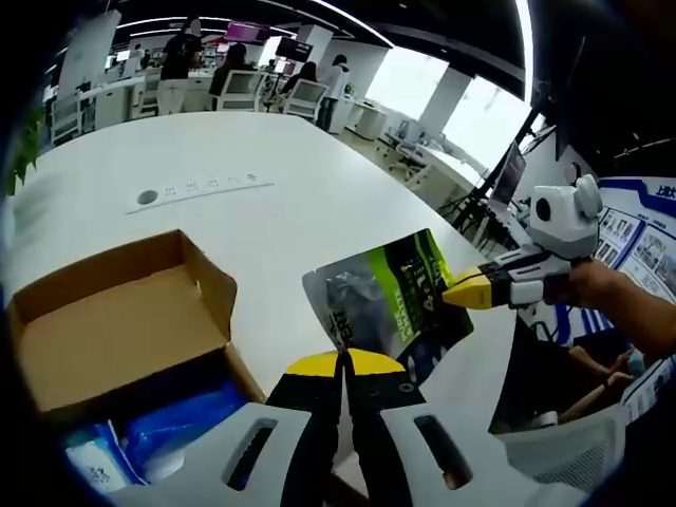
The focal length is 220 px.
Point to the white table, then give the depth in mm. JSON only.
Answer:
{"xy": [275, 158], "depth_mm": 494}

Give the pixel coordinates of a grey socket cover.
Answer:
[148,196]

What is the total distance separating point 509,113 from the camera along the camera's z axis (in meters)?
2.930

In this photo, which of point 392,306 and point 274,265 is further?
point 274,265

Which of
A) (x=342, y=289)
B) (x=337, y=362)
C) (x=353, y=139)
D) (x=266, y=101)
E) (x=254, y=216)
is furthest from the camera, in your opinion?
(x=353, y=139)

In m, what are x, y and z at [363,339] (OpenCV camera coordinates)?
(0.011, 0.053, 0.129)

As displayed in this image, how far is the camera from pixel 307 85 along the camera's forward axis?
2.174 m

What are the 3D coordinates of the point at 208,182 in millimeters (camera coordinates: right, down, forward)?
(-252, -128, 340)

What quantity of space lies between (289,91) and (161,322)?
300.2cm

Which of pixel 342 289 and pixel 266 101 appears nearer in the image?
pixel 342 289

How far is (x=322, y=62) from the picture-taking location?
4208 mm

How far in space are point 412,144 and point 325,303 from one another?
396.1 centimetres

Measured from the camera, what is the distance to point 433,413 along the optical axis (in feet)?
0.165

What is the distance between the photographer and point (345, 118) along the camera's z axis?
3.652m

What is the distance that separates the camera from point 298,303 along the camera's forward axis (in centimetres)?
25.3

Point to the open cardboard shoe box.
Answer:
(116, 317)

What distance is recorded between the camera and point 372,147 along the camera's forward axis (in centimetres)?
400.1

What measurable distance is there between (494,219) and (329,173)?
0.533 m

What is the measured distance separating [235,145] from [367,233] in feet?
1.349

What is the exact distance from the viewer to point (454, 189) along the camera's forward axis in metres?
2.304

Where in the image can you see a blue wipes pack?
(180,423)
